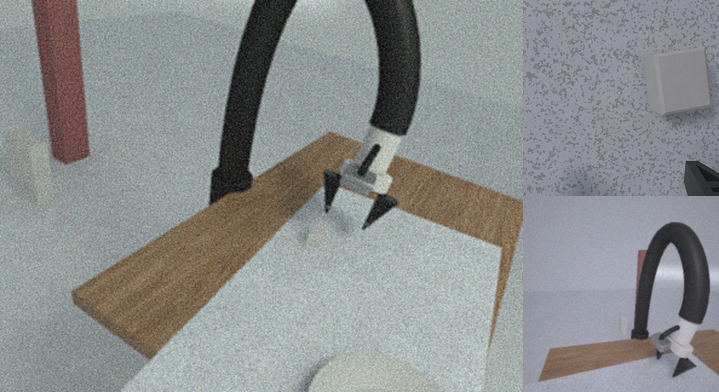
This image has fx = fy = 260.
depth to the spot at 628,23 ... 14 cm
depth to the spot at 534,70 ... 13 cm
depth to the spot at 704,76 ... 12 cm
